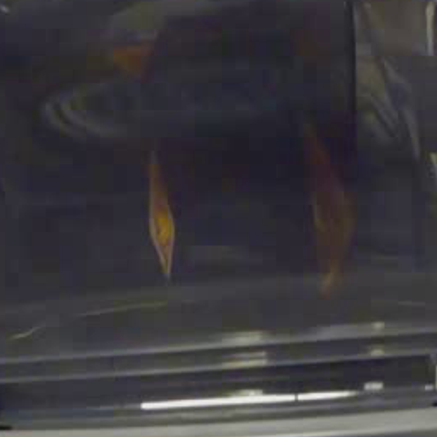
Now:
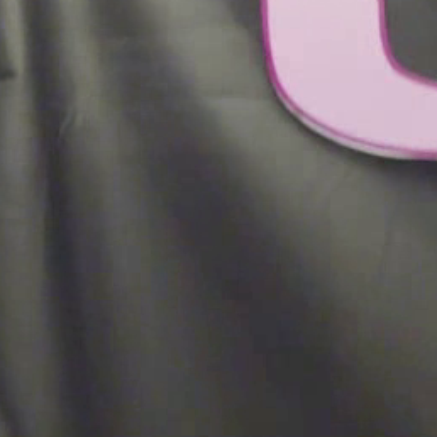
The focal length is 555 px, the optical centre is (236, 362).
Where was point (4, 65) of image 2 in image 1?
out of view
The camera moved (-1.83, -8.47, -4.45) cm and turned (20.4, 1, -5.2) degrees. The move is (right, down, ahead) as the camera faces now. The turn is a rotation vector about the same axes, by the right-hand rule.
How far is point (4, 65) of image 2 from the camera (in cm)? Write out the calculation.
Same point in image 1: out of view, so can't triangulate
Estimated depth ~ 36.0 cm
